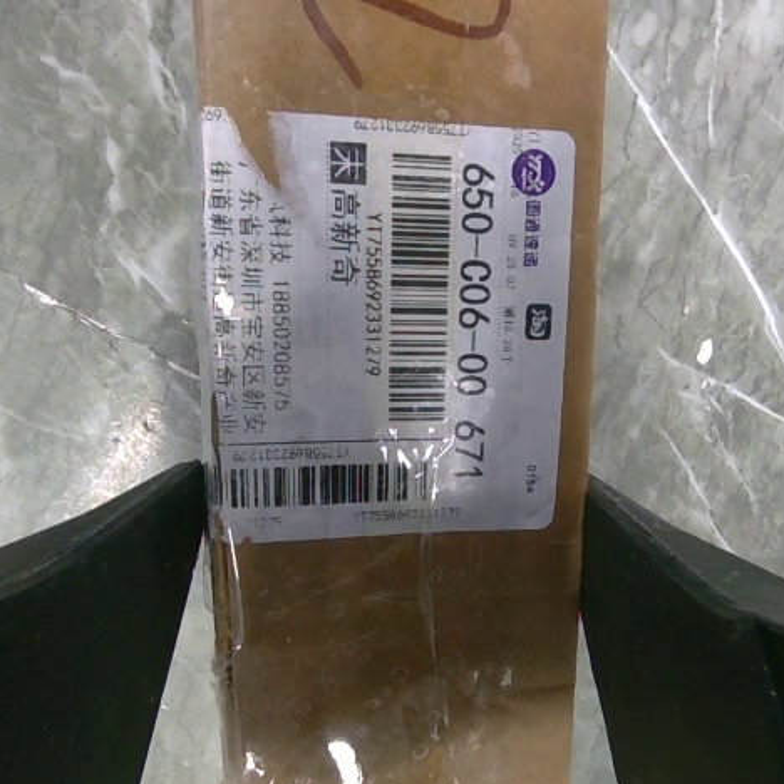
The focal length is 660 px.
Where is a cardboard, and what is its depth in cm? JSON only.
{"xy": [399, 669], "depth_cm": 12.4}
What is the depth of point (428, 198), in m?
0.11
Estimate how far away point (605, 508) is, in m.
0.12
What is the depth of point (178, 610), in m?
0.13
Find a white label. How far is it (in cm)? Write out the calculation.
Location: (387, 292)
Edge pixels: (388, 121), (388, 533)
Apparent span = 533 - 121 = 412 px
True span ≈ 7.2 cm
Depth = focal length · true span / apparent span = 660 · 7.2 / 412 = 11.5 cm
